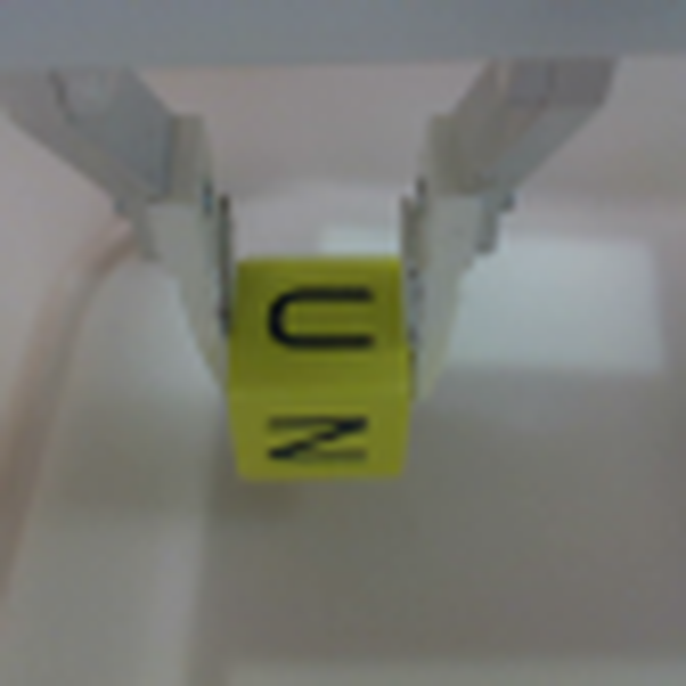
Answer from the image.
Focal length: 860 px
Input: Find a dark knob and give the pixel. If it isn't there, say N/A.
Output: N/A
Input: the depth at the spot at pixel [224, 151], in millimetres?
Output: Approximately 264 mm.
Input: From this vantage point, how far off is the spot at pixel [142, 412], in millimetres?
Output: Estimated at 216 mm.
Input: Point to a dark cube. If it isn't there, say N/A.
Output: N/A
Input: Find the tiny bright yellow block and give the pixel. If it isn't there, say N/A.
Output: [314, 379]
